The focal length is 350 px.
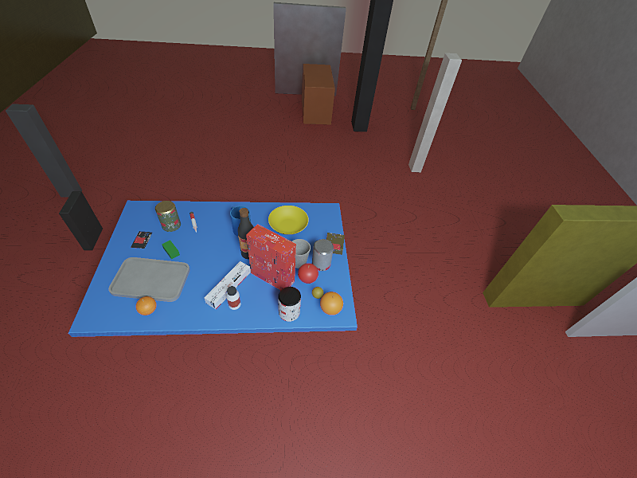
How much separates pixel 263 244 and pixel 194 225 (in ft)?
1.468

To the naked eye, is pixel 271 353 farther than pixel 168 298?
Yes

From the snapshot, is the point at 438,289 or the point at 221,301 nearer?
the point at 221,301

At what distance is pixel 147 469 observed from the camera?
160.9 centimetres

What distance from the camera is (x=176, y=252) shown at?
1.307 meters

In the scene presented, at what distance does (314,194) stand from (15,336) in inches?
85.34

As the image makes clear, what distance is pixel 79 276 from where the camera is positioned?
2263 mm

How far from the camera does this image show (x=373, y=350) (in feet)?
6.803

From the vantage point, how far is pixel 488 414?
6.173ft

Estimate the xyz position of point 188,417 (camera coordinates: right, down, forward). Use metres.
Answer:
(-0.664, 0.908, 1.766)

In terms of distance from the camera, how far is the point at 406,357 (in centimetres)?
206.2

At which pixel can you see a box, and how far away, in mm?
(337,242), 1391 mm

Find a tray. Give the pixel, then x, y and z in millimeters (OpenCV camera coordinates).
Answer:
(150,279), at (-606, 145, 1245)

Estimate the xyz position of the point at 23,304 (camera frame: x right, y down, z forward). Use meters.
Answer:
(-1.792, 0.399, 2.103)

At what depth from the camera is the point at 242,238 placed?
125.4 centimetres

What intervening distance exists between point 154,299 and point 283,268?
0.441 metres

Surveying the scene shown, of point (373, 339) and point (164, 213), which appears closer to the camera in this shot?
point (164, 213)

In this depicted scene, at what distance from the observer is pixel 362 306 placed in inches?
89.41

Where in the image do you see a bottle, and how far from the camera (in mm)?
(243, 231), 1230 mm

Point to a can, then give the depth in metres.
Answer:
(168, 216), 1.337 metres

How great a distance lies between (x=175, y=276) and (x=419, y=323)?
1.563 m
